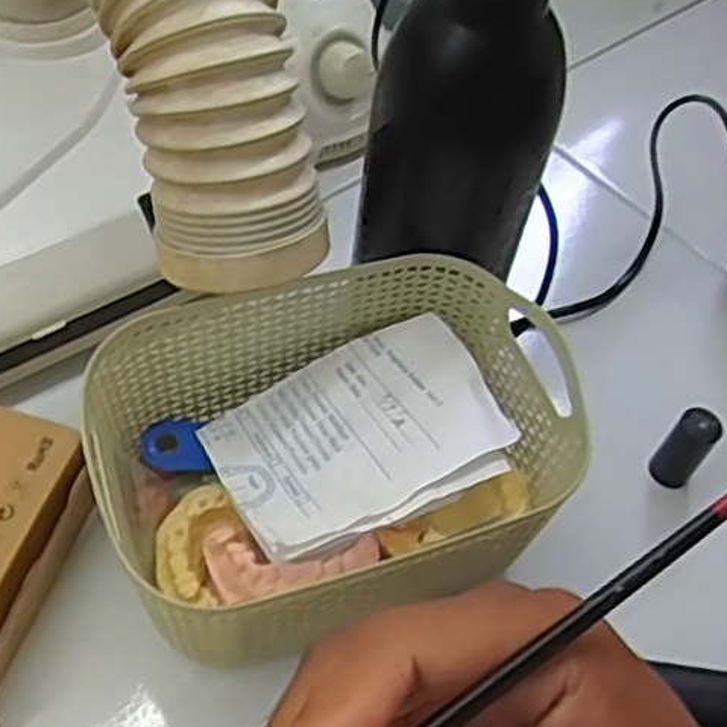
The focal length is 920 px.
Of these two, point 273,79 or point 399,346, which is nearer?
point 273,79

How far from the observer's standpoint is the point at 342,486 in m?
0.34

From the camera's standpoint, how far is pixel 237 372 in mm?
387

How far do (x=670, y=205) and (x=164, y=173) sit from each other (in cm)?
29.4

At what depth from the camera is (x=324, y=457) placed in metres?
0.35

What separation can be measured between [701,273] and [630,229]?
0.05m

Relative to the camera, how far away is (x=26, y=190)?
1.269ft

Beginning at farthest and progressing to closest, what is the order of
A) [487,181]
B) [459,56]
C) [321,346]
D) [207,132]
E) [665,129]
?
[665,129], [321,346], [487,181], [459,56], [207,132]

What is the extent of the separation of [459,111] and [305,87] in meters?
0.17

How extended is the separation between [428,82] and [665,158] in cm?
18.9

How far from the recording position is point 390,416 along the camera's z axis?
356mm

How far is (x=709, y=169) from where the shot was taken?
1.505 ft

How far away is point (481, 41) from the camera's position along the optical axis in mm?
313

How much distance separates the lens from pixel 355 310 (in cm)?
38.3

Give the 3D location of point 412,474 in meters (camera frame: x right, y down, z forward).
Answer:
(0.017, 0.040, 0.336)

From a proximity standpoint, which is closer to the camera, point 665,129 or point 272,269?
point 272,269

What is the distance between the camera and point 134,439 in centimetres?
37.6

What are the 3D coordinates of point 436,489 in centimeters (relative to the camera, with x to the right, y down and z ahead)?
(2.6, 4.5, 33.4)

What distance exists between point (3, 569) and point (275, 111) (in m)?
0.19

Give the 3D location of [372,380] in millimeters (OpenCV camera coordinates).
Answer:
(3, 6, 370)

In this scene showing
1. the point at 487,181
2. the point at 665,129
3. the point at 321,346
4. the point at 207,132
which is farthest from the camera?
the point at 665,129

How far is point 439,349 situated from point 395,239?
5.0 centimetres
